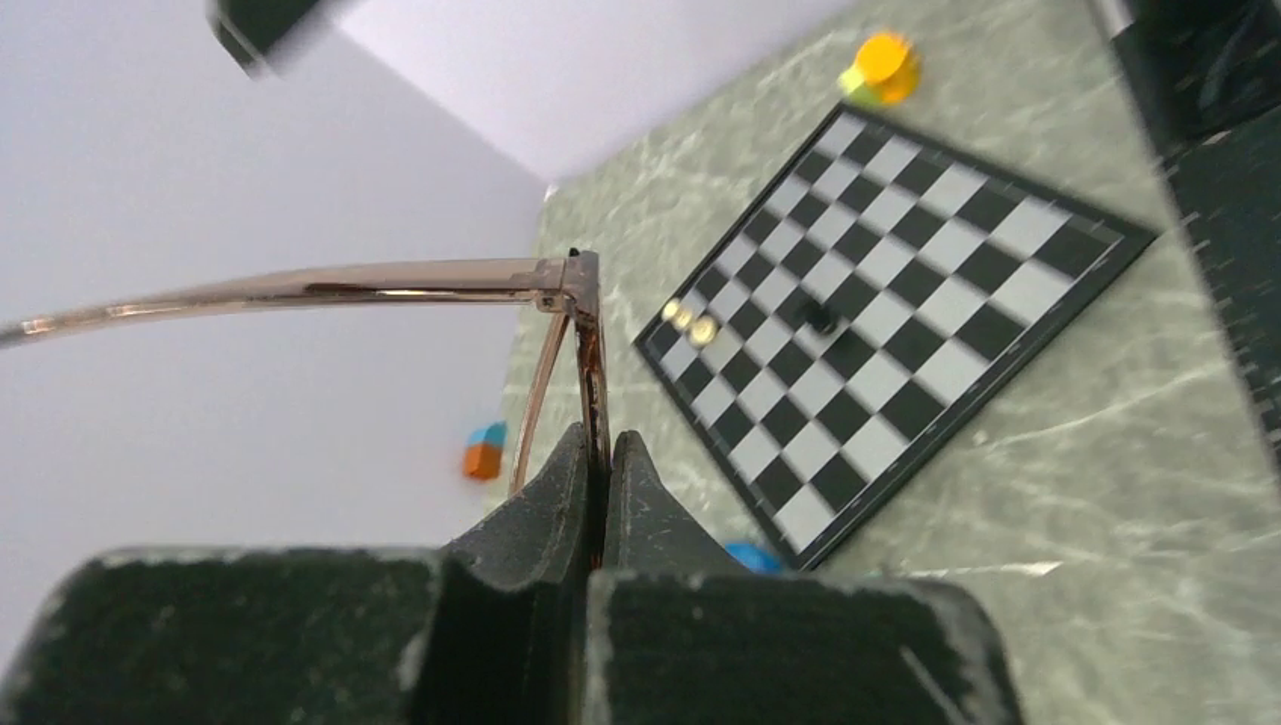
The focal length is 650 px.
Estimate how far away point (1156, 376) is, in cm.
37.6
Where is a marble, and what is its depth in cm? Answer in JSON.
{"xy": [1091, 509], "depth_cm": 37.2}
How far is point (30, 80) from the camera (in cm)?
56.8
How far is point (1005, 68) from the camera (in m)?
0.532
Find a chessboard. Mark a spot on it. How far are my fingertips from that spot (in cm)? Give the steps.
Where the fingertips would meet: at (611, 443), depth ≈ 14.9 cm
Chessboard: at (905, 268), depth ≈ 49.6 cm
Forward = object depth − fingertip depth = 49.6 − 14.9 = 34.7 cm
Right of the fingertips ≈ 21.0 cm
Down from the fingertips ≈ -9.3 cm
Total distance = √(forward² + right² + down²) = √(34.7² + 21.0² + (-9.3)²) = 41.6 cm
